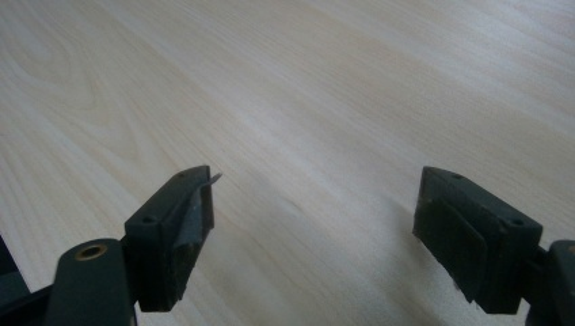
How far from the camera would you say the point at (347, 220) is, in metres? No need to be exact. 0.12 metres
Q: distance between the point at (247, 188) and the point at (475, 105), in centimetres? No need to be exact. 11 centimetres
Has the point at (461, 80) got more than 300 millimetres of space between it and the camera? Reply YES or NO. NO
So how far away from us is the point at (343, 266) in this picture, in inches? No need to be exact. 4 inches
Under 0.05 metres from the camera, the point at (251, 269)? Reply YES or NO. NO
